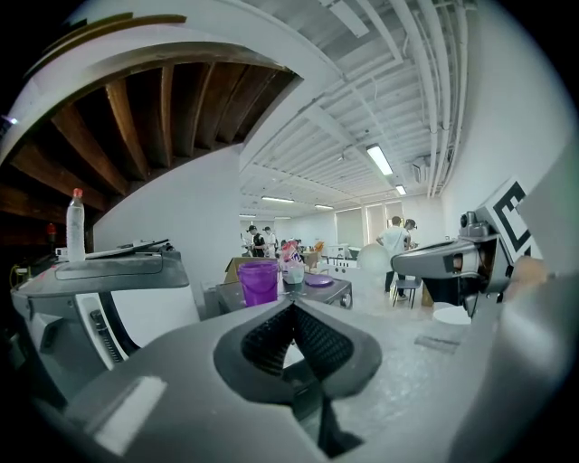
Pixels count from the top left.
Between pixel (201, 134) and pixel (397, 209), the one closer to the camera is pixel (201, 134).
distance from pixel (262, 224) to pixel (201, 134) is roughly 402.2 centimetres
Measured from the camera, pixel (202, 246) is 141.5 centimetres away.
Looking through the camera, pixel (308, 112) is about 112.8 centimetres away.
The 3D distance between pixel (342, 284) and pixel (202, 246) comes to 149.6 centimetres.
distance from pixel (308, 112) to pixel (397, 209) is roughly 474.9 centimetres
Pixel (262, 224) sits 504.5 centimetres from the camera.
